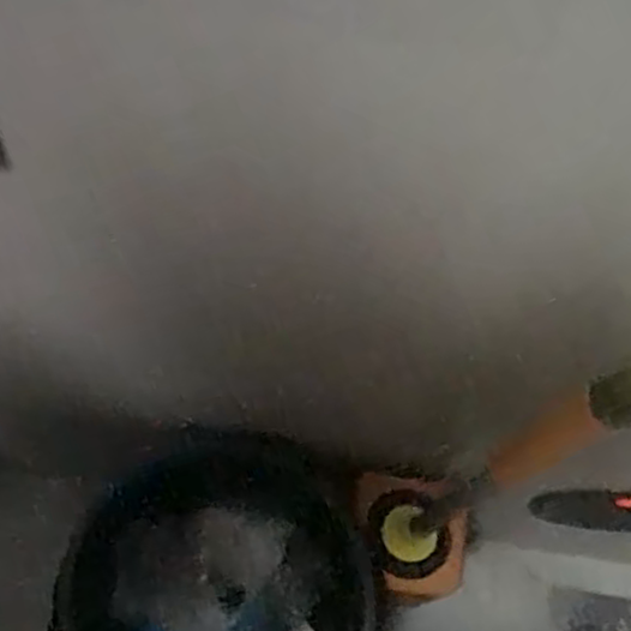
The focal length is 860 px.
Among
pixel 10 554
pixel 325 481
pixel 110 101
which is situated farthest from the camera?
pixel 10 554

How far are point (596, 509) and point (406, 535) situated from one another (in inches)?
8.15

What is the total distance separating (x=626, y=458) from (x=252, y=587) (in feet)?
1.133

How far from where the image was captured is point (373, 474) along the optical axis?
30.00 inches

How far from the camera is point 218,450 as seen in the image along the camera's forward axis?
0.766m

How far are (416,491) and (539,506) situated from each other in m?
0.169

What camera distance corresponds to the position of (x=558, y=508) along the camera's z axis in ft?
2.764

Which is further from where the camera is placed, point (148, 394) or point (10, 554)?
point (10, 554)

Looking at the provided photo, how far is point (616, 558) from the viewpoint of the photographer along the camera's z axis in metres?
0.997

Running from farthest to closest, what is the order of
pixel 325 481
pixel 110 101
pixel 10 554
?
pixel 10 554 > pixel 325 481 > pixel 110 101

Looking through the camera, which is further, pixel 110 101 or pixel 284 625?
pixel 284 625

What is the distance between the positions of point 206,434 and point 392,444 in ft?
0.531

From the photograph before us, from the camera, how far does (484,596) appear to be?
989 mm

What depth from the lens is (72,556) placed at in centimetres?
76.6

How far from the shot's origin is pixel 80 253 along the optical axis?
54.6 cm

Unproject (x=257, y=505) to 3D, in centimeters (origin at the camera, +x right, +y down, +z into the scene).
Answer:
(-5.4, 17.7, 78.9)

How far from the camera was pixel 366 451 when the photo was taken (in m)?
0.752

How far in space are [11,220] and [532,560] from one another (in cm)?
73.6

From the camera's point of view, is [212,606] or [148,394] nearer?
[148,394]

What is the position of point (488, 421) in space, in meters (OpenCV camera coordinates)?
(0.137, 0.087, 0.714)

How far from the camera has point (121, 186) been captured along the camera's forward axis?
49.6cm

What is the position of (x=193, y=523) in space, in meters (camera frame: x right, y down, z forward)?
(-0.114, 0.195, 0.786)

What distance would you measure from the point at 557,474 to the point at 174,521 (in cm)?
34.1
